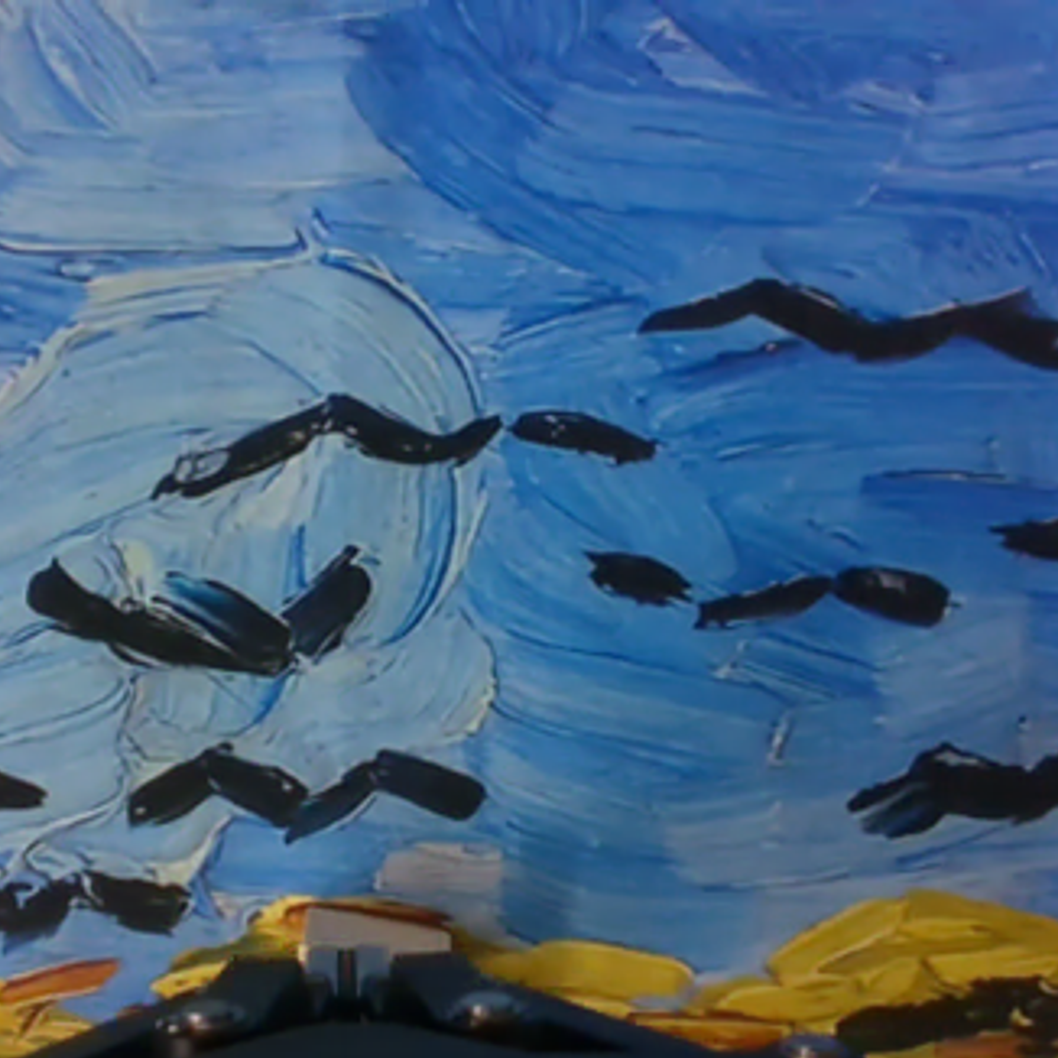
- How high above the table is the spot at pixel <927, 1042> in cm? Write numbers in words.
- zero centimetres
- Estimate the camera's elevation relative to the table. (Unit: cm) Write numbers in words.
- thirty centimetres
